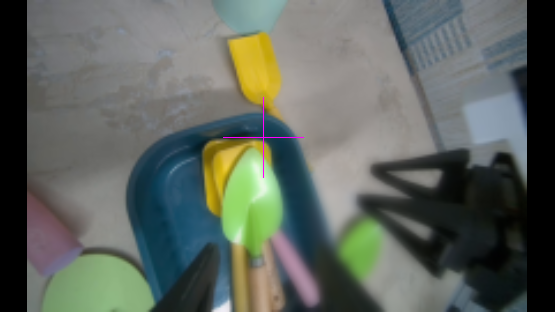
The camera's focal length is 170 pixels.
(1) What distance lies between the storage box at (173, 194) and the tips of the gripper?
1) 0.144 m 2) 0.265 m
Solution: 1
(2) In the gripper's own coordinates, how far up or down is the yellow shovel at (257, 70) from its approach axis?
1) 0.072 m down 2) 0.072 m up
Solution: 2
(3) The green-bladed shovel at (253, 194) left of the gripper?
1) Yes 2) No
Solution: 1
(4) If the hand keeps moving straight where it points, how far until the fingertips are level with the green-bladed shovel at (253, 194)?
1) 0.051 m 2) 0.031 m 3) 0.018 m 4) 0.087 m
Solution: 4
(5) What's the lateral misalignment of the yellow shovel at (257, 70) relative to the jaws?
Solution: 0.016 m left
